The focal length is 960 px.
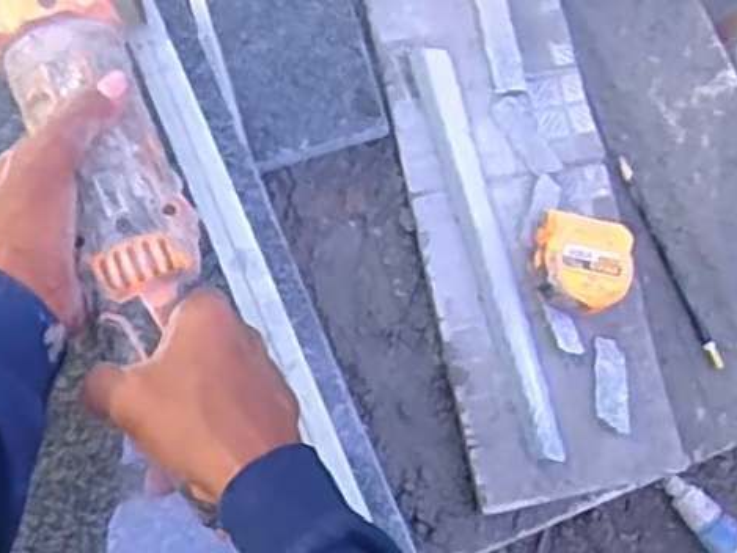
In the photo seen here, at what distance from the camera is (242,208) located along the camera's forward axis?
575 millimetres

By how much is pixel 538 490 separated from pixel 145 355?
9.85 inches

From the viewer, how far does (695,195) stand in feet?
2.081

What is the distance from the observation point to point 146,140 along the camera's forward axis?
50.9 cm

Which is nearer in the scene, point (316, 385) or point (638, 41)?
point (316, 385)

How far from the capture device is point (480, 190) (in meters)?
0.610

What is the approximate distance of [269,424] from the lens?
0.428 metres

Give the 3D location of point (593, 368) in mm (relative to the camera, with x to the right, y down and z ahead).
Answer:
(138, 57, 591)

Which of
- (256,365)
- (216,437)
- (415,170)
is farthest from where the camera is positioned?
(415,170)

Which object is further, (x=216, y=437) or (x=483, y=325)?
(x=483, y=325)

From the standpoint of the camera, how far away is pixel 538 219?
1.965 ft

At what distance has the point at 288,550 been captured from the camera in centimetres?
38.8

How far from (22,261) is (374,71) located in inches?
10.46

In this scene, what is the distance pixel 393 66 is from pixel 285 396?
0.260m

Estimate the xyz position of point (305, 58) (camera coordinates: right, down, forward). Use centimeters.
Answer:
(-4.1, -14.1, 62.4)

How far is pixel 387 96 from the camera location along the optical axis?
24.52 inches

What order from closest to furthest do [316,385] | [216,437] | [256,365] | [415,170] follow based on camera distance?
[216,437]
[256,365]
[316,385]
[415,170]

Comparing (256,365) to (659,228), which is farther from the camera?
(659,228)

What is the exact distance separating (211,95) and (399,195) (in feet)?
0.439

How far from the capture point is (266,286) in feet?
1.850

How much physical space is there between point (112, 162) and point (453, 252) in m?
0.222

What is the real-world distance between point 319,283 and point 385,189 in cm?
7.4

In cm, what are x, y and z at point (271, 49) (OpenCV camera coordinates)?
(-6.3, -14.8, 62.7)
